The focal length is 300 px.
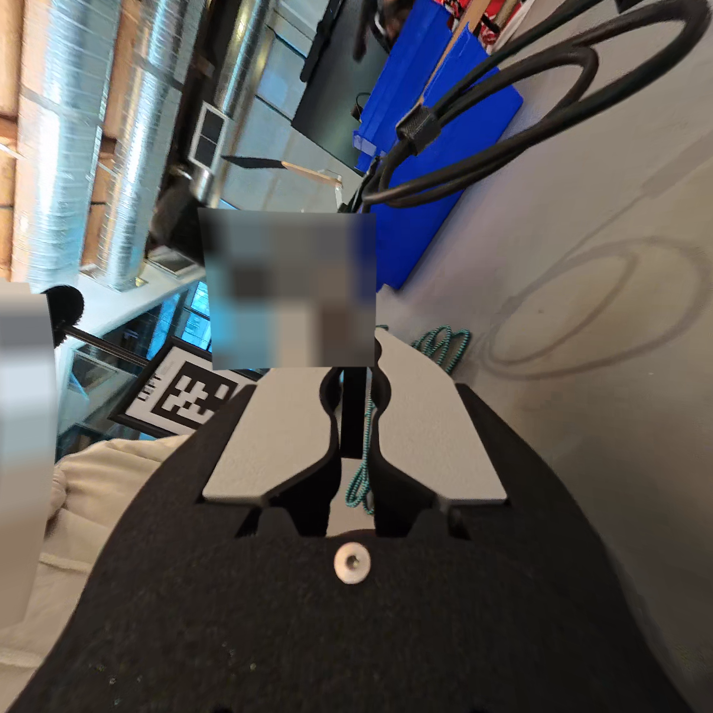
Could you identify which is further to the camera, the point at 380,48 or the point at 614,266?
the point at 380,48

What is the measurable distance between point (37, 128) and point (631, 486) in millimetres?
3446

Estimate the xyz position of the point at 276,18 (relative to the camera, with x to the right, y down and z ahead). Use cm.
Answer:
(-103.3, -434.3, 384.2)

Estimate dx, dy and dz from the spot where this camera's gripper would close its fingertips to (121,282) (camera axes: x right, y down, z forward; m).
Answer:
(-2.742, -0.858, 3.344)

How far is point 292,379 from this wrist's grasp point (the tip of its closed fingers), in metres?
0.055

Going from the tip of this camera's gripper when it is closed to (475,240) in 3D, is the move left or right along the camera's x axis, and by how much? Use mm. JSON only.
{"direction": "right", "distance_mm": 118}

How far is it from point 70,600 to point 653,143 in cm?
59.4

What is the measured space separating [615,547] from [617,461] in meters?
0.027

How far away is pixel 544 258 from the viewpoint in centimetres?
18.7

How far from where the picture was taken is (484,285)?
0.238 m

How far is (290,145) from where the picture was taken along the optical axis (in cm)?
449.4

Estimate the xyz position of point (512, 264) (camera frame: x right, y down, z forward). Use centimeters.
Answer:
(11.3, -6.7, 21.7)

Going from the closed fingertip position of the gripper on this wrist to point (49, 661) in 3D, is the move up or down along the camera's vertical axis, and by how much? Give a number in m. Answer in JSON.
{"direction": "down", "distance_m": 0.053}

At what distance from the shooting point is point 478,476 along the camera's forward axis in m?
0.067

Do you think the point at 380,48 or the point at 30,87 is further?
the point at 380,48

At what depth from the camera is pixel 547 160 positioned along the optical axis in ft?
0.792

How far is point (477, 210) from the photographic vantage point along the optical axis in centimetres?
32.7

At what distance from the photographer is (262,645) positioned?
0.041m

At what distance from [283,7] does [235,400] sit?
18.365 ft

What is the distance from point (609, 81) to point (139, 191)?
12.989 ft

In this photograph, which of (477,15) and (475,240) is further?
(477,15)

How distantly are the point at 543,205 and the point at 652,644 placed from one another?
9.41 inches

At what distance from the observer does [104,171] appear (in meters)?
3.221

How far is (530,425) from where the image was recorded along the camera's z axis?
14.1 centimetres

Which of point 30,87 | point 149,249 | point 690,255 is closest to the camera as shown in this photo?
point 690,255

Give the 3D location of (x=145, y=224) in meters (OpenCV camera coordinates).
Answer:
(-2.371, -1.489, 3.365)

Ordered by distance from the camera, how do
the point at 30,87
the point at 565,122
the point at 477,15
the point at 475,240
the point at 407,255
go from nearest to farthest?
the point at 565,122, the point at 475,240, the point at 407,255, the point at 477,15, the point at 30,87
